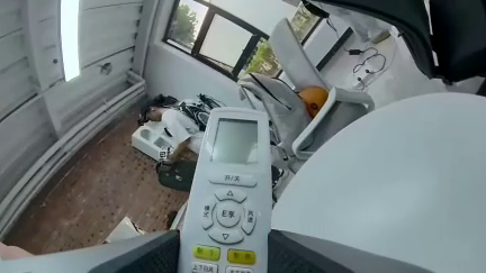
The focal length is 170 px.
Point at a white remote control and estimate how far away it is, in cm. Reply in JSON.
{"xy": [223, 235], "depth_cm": 9.1}
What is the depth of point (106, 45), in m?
2.01
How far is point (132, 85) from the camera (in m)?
3.10
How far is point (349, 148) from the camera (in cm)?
27.1
